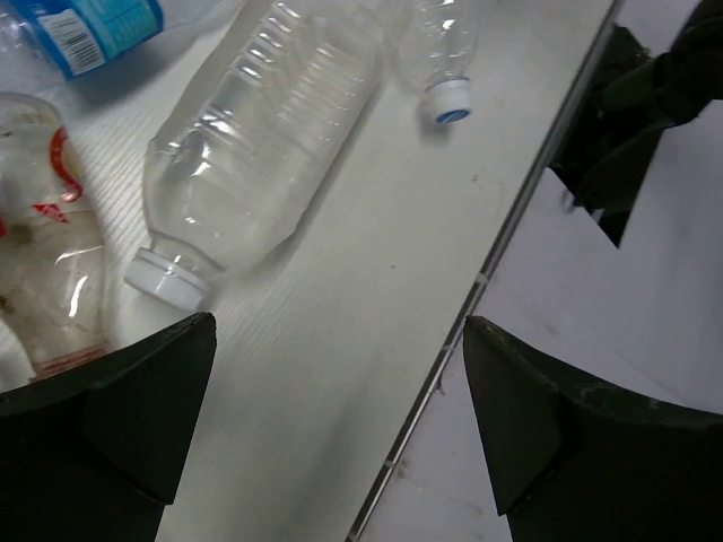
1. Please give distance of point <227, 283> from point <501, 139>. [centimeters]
Around 26.3 centimeters
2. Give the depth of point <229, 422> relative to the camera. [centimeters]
Around 27.3 centimeters
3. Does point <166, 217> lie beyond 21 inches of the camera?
No
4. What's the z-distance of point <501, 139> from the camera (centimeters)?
Around 38.3 centimeters
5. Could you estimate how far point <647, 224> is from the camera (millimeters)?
Around 460 millimeters
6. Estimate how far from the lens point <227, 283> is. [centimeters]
Around 27.9 centimeters
